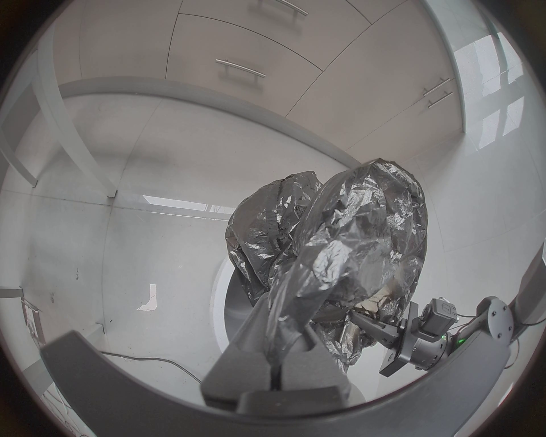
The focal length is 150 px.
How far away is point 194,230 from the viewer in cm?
35.0

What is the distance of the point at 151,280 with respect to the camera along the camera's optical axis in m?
0.264

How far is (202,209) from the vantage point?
37.5 cm

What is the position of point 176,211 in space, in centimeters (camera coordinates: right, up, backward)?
(-24.6, 2.0, -33.9)

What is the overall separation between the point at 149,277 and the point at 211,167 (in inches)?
13.56

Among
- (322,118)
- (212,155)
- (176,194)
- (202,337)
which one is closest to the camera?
(202,337)

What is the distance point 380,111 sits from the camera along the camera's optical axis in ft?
1.399

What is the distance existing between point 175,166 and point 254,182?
0.253 m

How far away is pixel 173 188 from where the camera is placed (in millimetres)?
348

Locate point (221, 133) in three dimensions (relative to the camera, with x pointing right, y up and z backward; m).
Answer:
(-0.184, 0.307, -0.470)

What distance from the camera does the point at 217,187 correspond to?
1.357 ft

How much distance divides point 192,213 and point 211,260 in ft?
0.430

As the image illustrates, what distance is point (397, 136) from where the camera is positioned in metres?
0.533

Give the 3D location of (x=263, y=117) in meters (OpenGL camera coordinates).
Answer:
(-0.036, 0.423, -0.540)

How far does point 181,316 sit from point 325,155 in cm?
94.1

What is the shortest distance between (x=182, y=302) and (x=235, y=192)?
0.329 m

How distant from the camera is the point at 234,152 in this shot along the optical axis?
0.477 m

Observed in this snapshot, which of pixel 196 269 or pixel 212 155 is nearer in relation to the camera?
pixel 196 269

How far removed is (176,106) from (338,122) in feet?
2.113

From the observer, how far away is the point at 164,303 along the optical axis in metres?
0.263

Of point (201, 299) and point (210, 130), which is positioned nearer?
point (201, 299)

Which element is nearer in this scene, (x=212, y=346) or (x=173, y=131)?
(x=212, y=346)

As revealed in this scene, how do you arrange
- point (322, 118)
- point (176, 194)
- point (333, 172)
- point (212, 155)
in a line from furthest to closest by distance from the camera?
point (333, 172), point (322, 118), point (212, 155), point (176, 194)
